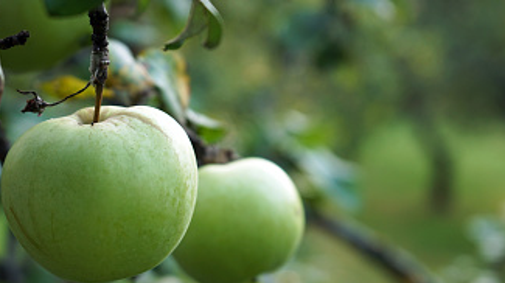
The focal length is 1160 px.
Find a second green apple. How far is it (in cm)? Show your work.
Location: (241, 223)
Endpoints: (199, 282), (280, 168)
Size in the image = √((280 − 199)² + (282 − 168)²) = 140 px
Real size ≈ 7.0 cm
Distance from the camera = focal length × real size ÷ size in the image = 1160 × 7.0 ÷ 140 = 58.0 cm
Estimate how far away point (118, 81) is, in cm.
56.6
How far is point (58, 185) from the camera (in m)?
0.460
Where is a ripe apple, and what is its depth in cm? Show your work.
Location: (100, 192)
Endpoints: (6, 216), (195, 167)
Size in the image = √((195 − 6)² + (216 − 167)²) = 195 px
Real size ≈ 7.8 cm
Distance from the camera = focal length × real size ÷ size in the image = 1160 × 7.8 ÷ 195 = 46.4 cm
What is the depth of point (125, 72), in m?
0.567
